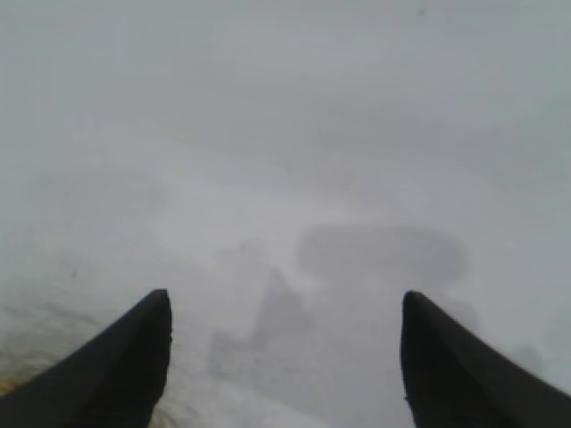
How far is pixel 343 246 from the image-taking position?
26.5cm

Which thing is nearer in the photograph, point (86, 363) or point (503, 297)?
point (86, 363)

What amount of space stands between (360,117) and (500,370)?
21.4 centimetres

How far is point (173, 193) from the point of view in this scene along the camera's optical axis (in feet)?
0.968

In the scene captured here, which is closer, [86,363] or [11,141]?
[86,363]

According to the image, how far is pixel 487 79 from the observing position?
0.888 ft

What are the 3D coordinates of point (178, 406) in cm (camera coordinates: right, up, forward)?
(-6.2, -11.5, 26.3)

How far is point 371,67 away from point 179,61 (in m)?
0.131

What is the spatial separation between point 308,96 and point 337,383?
172 mm

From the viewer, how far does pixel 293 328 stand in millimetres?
260

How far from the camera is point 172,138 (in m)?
0.305

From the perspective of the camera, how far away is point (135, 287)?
0.935 ft

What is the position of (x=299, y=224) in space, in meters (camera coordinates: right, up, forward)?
(0.007, -0.012, 0.274)

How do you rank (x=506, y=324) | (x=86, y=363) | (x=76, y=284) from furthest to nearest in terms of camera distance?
(x=76, y=284) > (x=506, y=324) > (x=86, y=363)

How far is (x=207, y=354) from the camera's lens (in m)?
0.266

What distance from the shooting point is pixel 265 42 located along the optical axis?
30.7 cm

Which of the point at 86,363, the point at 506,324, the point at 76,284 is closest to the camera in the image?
the point at 86,363

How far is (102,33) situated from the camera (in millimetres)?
336

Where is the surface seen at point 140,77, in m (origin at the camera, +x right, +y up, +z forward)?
(-0.103, 0.089, 0.321)

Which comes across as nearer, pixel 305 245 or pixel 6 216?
pixel 305 245

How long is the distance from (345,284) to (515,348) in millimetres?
91

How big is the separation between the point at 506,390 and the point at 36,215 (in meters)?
0.313

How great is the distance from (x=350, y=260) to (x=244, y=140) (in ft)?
0.336
